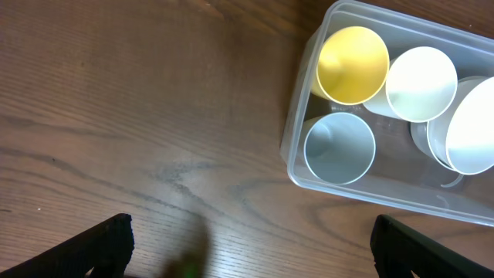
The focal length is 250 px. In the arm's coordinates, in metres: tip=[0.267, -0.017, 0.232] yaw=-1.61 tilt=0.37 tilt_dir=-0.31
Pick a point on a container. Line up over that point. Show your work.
Container: pixel (407, 182)
Spot straight below the gripper: (228, 146)
Error right in the image ≈ 0.260 m
Error up in the image ≈ -0.053 m
Image right, in the arm's axes = (cos(yaw), sin(yaw)) = (cos(-1.61), sin(-1.61)) = (-0.039, -0.999)
Image up, in the arm's axes = (-sin(yaw), cos(yaw)) = (0.999, -0.039)
Move = error right × image right + error up × image up = 0.260 × (-0.039, -0.999) + (-0.053) × (0.999, -0.039) = (-0.063, -0.258) m
Goal = tip + move = (0.267, -0.017) + (-0.063, -0.258) = (0.204, -0.275) m
Length of the move = √((-0.063)² + (-0.258)²) = 0.266 m
Lined up already (within 0.02 m)? 0.266 ≥ 0.02, so no
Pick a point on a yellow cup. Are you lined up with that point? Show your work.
Yellow cup: pixel (353, 58)
Spot straight below the gripper: (228, 146)
Error right in the image ≈ 0.142 m
Error up in the image ≈ 0.110 m
Image right, in the arm's axes = (cos(yaw), sin(yaw)) = (cos(-1.61), sin(-1.61)) = (-0.039, -0.999)
Image up, in the arm's axes = (-sin(yaw), cos(yaw)) = (0.999, -0.039)
Move = error right × image right + error up × image up = 0.142 × (-0.039, -0.999) + 0.110 × (0.999, -0.039) = (0.104, -0.146) m
Goal = tip + move = (0.267, -0.017) + (0.104, -0.146) = (0.371, -0.163) m
Length of the move = √(0.104² + (-0.146)²) = 0.179 m
Lined up (within 0.02 m)? 0.179 ≥ 0.02, so no
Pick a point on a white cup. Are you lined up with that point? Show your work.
White cup: pixel (336, 145)
Spot straight below the gripper: (228, 146)
Error right in the image ≈ 0.138 m
Error up in the image ≈ 0.004 m
Image right, in the arm's axes = (cos(yaw), sin(yaw)) = (cos(-1.61), sin(-1.61)) = (-0.039, -0.999)
Image up, in the arm's axes = (-sin(yaw), cos(yaw)) = (0.999, -0.039)
Move = error right × image right + error up × image up = 0.138 × (-0.039, -0.999) + 0.004 × (0.999, -0.039) = (-0.001, -0.138) m
Goal = tip + move = (0.267, -0.017) + (-0.001, -0.138) = (0.266, -0.155) m
Length of the move = √((-0.001)² + (-0.138)²) = 0.138 m
Lined up (within 0.02 m)? 0.138 ≥ 0.02, so no
